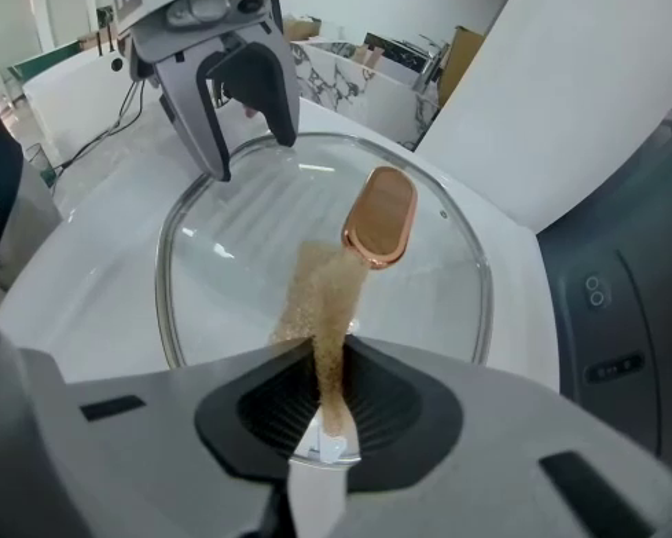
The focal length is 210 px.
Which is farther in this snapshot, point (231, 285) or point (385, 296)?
point (385, 296)

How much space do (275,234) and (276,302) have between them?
0.064 metres

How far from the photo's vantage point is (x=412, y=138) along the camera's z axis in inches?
20.06

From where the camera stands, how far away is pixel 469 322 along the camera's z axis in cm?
18.8

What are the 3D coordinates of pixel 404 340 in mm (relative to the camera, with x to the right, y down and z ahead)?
(64, 68, 190)

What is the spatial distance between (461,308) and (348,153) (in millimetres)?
223

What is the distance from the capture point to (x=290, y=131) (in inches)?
6.31

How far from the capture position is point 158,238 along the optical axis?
5.37 inches

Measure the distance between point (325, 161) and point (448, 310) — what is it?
0.724ft

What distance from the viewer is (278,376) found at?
0.070m

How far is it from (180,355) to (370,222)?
0.536 ft

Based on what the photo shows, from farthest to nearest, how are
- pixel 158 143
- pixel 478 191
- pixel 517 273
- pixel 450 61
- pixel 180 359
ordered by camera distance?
pixel 450 61
pixel 478 191
pixel 517 273
pixel 158 143
pixel 180 359

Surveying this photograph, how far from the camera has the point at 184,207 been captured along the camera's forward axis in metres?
0.152

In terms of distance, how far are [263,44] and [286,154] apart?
0.120 metres

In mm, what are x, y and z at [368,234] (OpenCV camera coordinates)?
(17, -17, 103)

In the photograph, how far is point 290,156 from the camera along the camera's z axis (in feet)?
0.697

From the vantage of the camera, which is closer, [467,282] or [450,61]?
[467,282]

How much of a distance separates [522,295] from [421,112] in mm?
512

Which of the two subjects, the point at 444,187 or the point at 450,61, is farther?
the point at 450,61

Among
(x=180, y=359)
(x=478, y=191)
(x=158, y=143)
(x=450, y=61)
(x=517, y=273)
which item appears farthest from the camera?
(x=450, y=61)

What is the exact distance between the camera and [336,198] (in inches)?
8.98

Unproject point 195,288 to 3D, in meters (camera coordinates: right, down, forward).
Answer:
(-0.113, 0.019, 0.151)

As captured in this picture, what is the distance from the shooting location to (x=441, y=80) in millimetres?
789
